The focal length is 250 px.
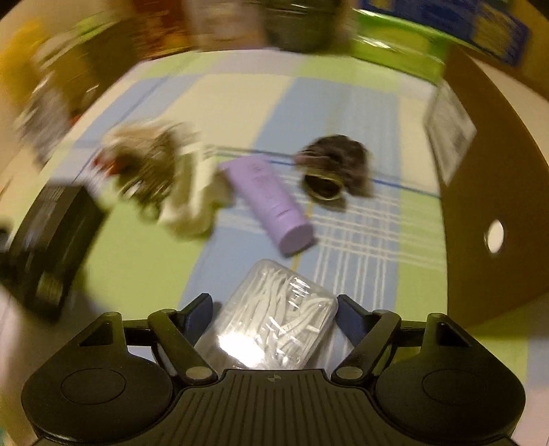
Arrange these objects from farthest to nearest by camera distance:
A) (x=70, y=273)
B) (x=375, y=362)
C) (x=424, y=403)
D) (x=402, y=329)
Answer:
(x=70, y=273), (x=402, y=329), (x=375, y=362), (x=424, y=403)

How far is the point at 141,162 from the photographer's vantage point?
0.21m

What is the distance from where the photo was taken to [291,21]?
0.29 metres

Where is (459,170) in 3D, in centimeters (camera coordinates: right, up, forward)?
(14.6, 5.2, 15.7)

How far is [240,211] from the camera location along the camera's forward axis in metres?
0.20

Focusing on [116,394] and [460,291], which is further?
[460,291]

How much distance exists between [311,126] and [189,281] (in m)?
0.19

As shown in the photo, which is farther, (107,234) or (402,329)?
(107,234)

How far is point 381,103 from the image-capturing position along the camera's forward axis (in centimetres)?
26.7

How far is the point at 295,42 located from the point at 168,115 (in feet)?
0.79

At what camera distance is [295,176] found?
8.47 inches

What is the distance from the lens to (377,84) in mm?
292

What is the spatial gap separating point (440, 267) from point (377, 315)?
11.1 centimetres

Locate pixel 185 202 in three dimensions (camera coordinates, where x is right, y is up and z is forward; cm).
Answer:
(-6.4, 2.5, 17.8)

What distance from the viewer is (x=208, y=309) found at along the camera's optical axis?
12.7cm

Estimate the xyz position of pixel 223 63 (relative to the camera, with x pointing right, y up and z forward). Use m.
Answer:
(-0.081, 0.286, 0.346)

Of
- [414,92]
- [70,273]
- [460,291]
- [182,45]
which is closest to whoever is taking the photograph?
[460,291]

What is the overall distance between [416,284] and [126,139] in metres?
0.28

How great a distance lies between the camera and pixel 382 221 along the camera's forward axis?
0.19 metres

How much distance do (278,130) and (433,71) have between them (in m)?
0.29

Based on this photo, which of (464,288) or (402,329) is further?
(464,288)

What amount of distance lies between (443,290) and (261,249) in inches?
5.48

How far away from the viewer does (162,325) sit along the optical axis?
8.3 centimetres
